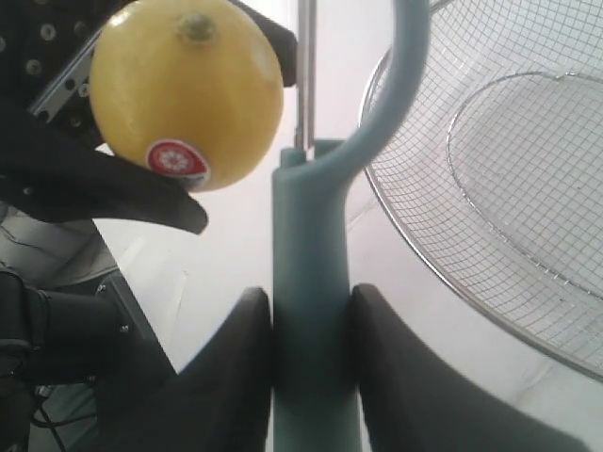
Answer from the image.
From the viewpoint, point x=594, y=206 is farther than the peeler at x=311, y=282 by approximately 203 mm.
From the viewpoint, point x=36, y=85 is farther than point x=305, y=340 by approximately 60 mm.
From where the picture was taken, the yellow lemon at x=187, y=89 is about 115 mm away.
